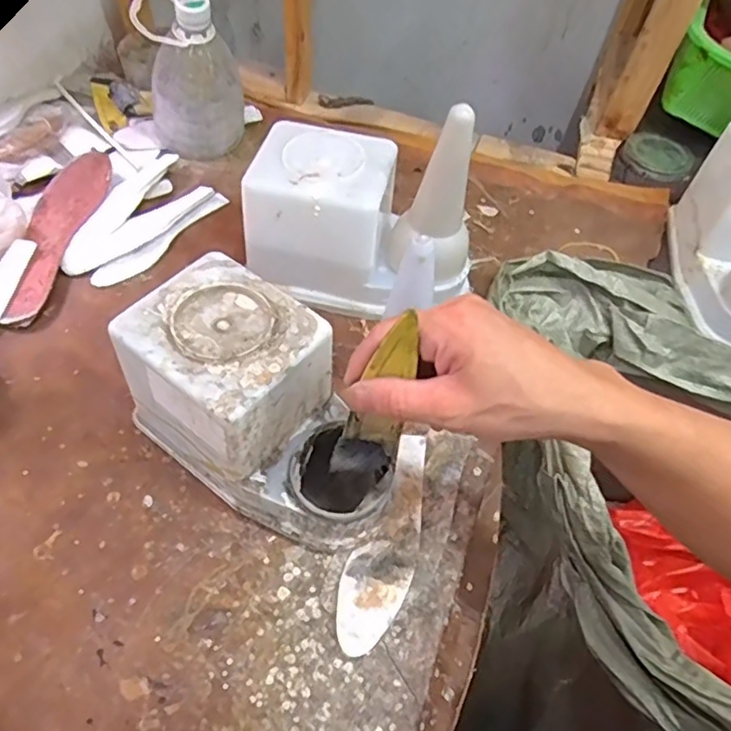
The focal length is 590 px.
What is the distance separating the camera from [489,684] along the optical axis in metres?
0.67

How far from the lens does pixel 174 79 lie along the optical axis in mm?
596

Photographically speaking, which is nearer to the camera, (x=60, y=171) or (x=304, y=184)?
(x=304, y=184)

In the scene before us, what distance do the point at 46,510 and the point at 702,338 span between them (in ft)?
1.81

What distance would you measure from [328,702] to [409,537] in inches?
4.67

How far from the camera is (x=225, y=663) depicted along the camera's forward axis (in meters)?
0.36

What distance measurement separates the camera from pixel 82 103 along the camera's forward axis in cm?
69.5

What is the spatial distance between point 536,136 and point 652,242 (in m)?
0.56

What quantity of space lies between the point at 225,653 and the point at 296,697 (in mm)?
51

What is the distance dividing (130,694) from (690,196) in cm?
66.1

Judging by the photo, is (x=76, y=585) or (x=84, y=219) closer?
(x=76, y=585)

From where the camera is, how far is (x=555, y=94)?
106.7 centimetres

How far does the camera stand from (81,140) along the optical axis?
65.5 cm

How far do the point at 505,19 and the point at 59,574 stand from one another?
41.32 inches

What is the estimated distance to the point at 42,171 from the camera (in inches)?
24.16

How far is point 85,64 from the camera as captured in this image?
0.75 meters

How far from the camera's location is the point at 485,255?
61.2cm

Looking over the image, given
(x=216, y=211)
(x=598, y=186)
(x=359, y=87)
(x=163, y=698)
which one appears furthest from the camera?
(x=359, y=87)

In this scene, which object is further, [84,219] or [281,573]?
[84,219]

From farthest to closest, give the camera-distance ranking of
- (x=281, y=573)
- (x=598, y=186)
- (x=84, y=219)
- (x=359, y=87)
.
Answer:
(x=359, y=87) > (x=598, y=186) > (x=84, y=219) > (x=281, y=573)

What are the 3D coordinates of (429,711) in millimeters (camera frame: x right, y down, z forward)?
(45, 247, 419)

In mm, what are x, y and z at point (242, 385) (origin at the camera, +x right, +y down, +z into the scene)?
(-73, 12, 348)

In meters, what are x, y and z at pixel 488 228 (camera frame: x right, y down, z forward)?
(0.129, -0.144, 0.640)
